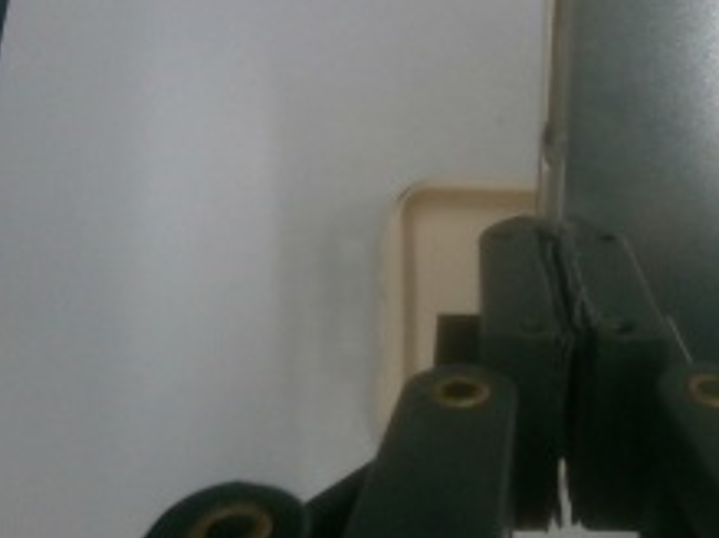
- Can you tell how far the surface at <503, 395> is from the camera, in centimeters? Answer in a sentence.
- The camera's distance to the surface at <503, 395> comes out to 6.9 cm.
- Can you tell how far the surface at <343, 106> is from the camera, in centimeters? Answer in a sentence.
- The camera's distance to the surface at <343, 106> comes out to 21.9 cm.
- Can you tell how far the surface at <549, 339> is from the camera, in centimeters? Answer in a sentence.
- The camera's distance to the surface at <549, 339> comes out to 7.5 cm.
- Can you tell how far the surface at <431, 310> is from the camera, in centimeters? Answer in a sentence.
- The camera's distance to the surface at <431, 310> comes out to 19.7 cm.
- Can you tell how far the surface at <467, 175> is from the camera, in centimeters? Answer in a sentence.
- The camera's distance to the surface at <467, 175> comes out to 21.4 cm.
